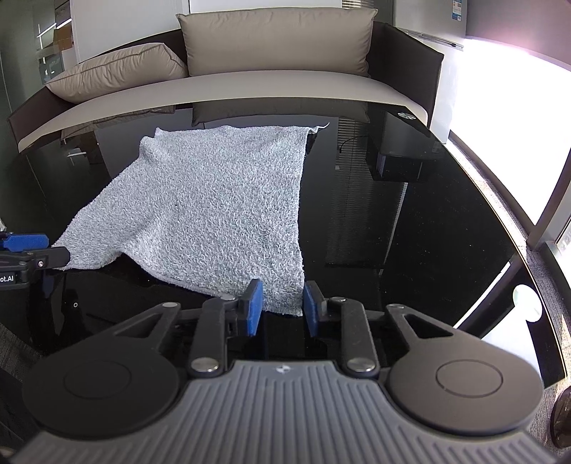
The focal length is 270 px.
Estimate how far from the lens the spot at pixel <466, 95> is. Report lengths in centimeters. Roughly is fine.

approximately 117 centimeters

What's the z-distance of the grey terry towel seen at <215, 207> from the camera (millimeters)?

approximately 240 millimeters

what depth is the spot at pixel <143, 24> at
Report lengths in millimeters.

approximately 1125 millimeters

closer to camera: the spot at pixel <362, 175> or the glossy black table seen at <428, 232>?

the glossy black table seen at <428, 232>

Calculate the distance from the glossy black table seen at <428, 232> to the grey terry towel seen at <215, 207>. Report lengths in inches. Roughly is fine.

approximately 8 inches

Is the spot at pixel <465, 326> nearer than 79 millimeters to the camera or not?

no

